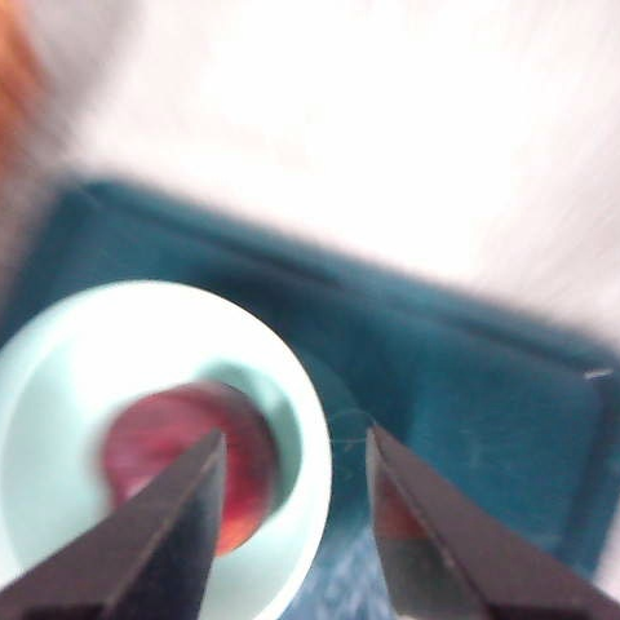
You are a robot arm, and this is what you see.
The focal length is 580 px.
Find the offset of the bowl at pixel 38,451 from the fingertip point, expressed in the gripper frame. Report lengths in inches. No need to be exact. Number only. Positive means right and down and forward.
-4, 2, 3
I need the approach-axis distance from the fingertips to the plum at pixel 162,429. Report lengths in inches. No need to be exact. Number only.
2
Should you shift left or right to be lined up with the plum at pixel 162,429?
left
